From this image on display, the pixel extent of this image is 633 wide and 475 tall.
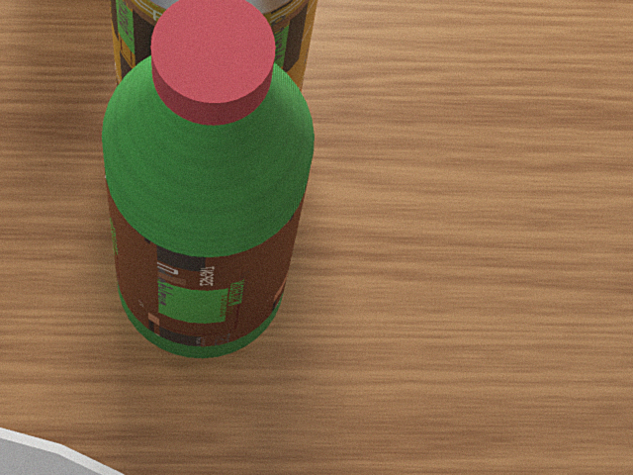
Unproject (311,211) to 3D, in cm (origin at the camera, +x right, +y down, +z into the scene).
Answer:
(-0.2, -0.9, 54.9)

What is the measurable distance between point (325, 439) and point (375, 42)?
0.152 metres

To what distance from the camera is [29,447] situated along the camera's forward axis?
18.38 inches

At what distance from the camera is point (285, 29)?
46.0cm

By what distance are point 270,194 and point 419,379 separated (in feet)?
0.472

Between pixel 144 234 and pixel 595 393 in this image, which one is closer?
pixel 144 234

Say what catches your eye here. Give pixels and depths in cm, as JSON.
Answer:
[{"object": "bottle", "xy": [206, 179], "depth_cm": 39.7}]

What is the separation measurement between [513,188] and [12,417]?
0.640 ft

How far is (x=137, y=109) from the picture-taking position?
399mm

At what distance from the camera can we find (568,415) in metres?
0.531

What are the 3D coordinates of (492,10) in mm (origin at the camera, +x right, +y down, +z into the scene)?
(67, -86, 583)

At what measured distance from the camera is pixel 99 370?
1.713ft

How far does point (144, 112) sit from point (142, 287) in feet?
0.303

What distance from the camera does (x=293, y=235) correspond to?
0.460m

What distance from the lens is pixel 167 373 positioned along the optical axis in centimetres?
52.4

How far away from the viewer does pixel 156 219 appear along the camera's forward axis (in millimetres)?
411

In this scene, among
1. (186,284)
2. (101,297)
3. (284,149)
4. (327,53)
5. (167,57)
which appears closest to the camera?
(167,57)

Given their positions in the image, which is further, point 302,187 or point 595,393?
point 595,393
